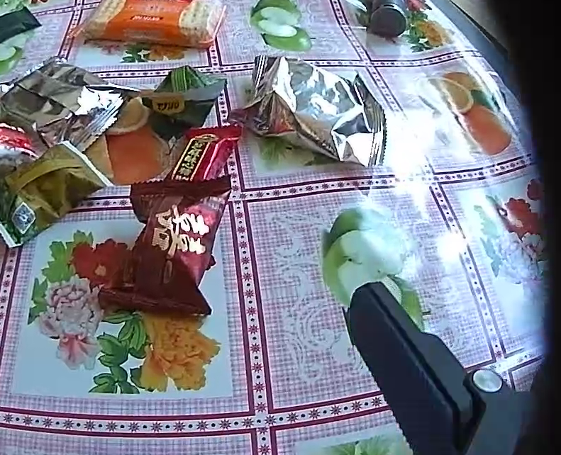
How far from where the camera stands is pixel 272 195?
9.64 inches

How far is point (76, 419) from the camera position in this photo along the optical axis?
0.161 m

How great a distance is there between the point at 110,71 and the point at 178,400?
0.242m

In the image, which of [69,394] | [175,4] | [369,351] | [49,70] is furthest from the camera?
[175,4]

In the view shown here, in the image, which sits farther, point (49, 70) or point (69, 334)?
point (49, 70)

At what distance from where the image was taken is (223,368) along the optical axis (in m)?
0.187

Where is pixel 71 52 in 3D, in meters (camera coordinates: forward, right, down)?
(0.304, -0.166, -0.142)

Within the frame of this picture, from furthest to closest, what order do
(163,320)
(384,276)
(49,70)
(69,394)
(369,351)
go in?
(49,70), (384,276), (163,320), (69,394), (369,351)

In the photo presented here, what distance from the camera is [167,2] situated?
326mm

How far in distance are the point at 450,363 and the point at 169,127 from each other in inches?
9.11

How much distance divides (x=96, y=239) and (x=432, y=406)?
189mm

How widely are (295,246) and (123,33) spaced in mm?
228

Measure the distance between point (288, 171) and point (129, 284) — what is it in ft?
0.377

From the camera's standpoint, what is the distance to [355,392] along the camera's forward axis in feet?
0.612

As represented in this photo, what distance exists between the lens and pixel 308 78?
269 millimetres

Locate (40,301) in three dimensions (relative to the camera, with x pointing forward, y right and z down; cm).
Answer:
(19.0, -11.5, 4.0)

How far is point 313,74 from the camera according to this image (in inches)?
10.75

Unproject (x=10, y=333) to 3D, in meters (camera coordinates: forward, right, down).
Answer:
(0.177, -0.125, 0.056)

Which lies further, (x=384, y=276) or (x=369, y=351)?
(x=384, y=276)

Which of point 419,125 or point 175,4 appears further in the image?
point 175,4

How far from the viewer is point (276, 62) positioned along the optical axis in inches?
11.05

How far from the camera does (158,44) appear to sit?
320 millimetres

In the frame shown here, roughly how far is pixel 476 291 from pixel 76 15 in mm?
395
